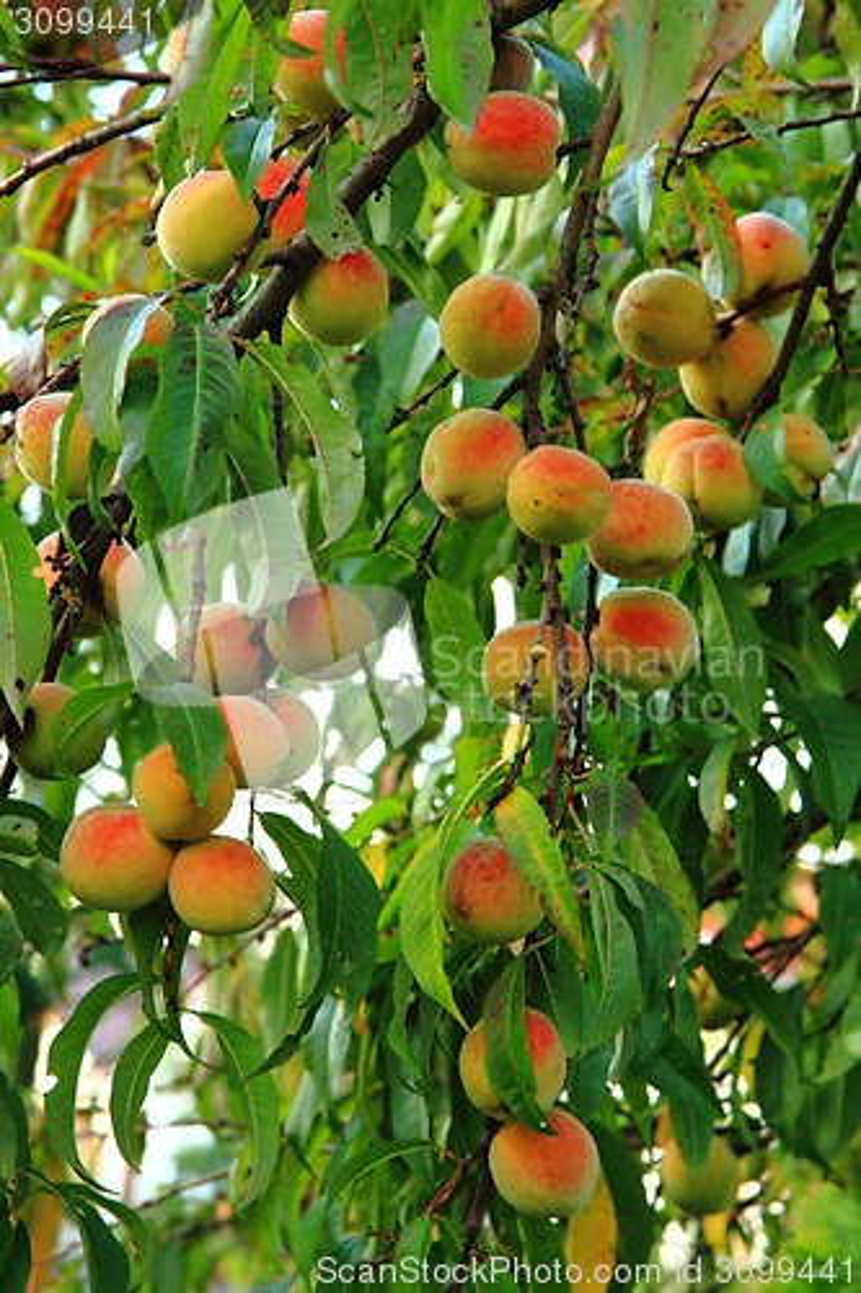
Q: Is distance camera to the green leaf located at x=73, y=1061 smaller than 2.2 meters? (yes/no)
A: yes
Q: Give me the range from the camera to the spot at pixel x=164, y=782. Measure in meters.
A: 1.408 meters
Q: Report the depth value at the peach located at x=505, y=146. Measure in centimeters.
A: 151.2 centimeters
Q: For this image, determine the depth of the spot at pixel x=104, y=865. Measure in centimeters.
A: 140.9 centimeters
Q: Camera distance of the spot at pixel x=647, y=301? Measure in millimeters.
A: 1708 millimeters
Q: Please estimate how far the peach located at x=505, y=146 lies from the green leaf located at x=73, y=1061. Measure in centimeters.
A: 53.8 centimeters
